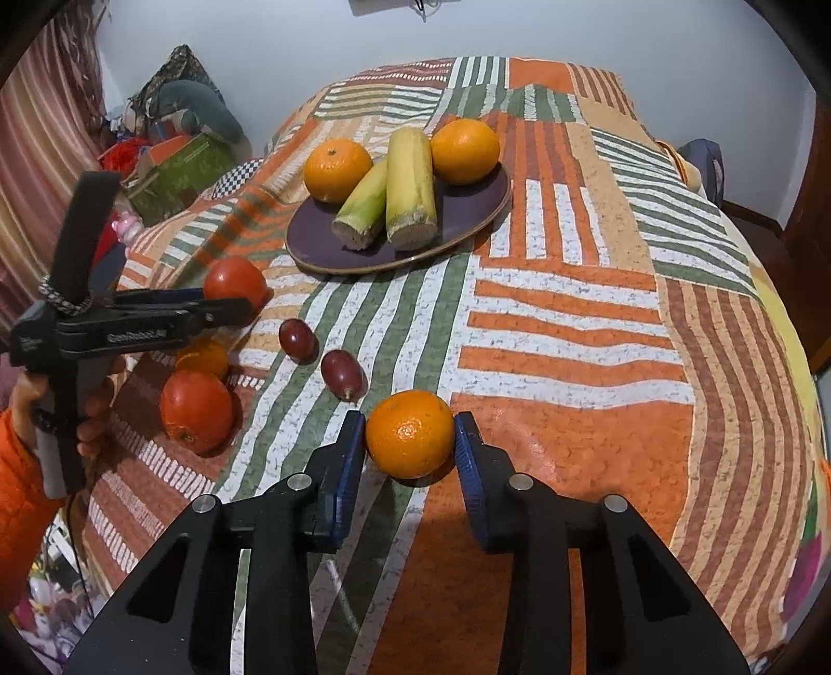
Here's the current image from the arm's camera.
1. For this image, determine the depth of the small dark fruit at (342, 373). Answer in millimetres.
151 mm
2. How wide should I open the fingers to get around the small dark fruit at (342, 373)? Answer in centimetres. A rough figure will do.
2 cm
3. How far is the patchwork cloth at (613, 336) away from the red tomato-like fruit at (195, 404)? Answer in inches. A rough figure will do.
9 in
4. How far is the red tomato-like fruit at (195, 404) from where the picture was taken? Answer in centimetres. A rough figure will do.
14 cm
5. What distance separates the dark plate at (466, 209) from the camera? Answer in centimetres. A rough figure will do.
23 cm
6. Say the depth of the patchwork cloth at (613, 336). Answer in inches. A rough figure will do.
6 in
